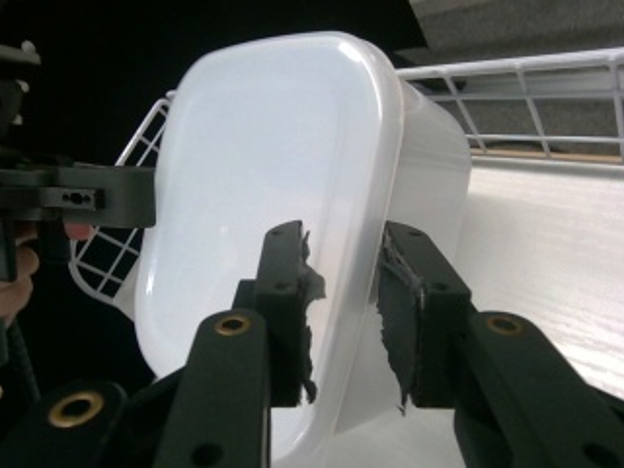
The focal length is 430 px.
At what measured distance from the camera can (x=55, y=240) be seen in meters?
0.205

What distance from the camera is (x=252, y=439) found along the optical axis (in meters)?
0.048

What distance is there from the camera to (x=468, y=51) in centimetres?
128.5

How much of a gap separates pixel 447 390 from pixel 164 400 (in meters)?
0.049

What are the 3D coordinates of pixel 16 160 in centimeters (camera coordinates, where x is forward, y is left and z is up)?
(19.5, 13.8, 3.4)

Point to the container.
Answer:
(285, 147)

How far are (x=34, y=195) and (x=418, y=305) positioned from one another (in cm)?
15.6

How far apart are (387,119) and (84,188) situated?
0.415 feet

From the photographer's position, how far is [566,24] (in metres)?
1.123

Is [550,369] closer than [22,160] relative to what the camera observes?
Yes

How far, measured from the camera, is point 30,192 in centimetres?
16.1

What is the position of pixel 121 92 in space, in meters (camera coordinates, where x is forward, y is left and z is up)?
(0.725, 0.329, 0.245)

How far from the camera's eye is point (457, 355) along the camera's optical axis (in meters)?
0.073

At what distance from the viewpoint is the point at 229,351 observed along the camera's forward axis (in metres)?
0.063

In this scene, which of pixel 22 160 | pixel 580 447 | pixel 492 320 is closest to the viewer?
pixel 580 447

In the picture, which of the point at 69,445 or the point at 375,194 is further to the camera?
the point at 375,194

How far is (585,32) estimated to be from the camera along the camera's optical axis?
108.1cm
